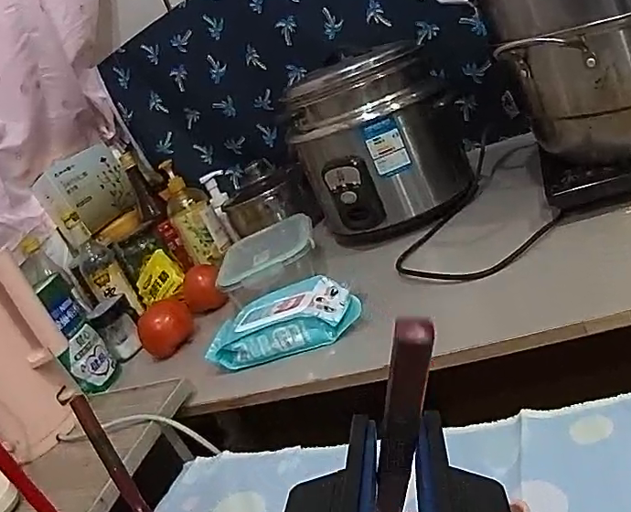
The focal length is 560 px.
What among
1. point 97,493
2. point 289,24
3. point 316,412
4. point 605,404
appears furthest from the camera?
point 289,24

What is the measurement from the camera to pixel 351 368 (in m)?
0.555

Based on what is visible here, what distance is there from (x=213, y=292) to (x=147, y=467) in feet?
1.132

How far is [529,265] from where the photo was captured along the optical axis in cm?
56.9

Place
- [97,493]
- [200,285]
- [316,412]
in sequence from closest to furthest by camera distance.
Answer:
[97,493], [316,412], [200,285]

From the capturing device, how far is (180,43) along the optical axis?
1084mm

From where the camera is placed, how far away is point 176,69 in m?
1.116

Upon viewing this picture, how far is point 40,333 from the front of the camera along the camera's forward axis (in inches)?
24.39

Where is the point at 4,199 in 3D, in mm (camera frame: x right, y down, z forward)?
(-583, -111, 939)

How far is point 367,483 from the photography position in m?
0.094

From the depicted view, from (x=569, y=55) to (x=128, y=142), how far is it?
0.984 meters

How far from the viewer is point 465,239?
70.3 cm

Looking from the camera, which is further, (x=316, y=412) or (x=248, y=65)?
(x=248, y=65)

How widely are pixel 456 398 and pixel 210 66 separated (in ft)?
2.769

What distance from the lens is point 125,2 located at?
1.183 m

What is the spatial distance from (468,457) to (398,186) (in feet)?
1.474

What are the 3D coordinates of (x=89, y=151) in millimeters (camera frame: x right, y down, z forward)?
(-492, -228, 1145)

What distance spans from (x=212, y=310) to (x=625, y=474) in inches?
26.85

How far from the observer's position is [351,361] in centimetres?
56.3

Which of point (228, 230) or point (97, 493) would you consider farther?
point (228, 230)

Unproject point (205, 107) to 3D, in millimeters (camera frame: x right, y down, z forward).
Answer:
(-235, -310, 1148)

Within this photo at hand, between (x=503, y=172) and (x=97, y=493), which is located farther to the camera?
(x=503, y=172)

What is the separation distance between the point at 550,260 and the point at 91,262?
0.739 m
